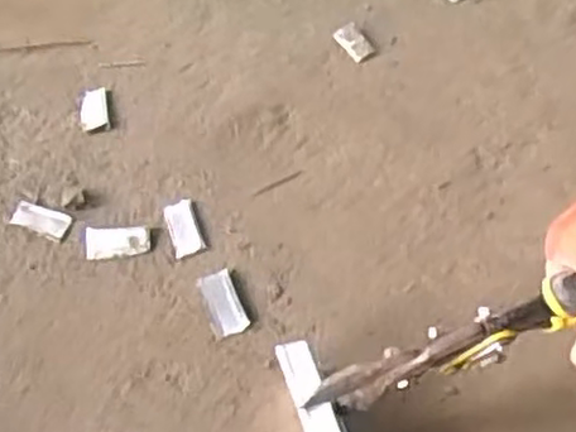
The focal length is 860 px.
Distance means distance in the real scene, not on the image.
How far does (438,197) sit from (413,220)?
2.6 centimetres

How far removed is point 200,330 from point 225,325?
0.053 ft

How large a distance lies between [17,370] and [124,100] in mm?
227

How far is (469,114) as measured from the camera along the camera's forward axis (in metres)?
0.648

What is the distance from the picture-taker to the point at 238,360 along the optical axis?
0.531m

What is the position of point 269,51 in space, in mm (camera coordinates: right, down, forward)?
(-15, -133, 693)

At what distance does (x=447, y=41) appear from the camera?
69.8 centimetres

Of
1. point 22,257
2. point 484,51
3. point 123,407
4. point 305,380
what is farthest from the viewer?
point 484,51

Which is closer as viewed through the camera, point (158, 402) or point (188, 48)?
point (158, 402)

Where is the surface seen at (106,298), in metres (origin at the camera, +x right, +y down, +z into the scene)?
(-0.117, 0.053, 0.558)

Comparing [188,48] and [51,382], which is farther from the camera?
[188,48]

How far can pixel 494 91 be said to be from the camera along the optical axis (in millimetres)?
662

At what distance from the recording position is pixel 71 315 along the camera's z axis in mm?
552

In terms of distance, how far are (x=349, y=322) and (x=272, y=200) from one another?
111mm

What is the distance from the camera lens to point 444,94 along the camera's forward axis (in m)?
0.660

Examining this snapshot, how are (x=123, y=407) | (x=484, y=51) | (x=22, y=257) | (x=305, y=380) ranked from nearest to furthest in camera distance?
(x=305, y=380)
(x=123, y=407)
(x=22, y=257)
(x=484, y=51)

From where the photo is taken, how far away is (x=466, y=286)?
0.552m

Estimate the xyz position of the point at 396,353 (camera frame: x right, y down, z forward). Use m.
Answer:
(0.057, 0.072, 0.451)

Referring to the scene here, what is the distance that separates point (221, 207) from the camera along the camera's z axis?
0.597 metres

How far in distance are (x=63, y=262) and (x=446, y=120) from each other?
294mm

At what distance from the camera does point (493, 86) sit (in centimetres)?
66.8

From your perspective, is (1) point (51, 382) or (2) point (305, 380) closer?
(2) point (305, 380)

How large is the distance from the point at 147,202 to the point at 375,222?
0.159 metres
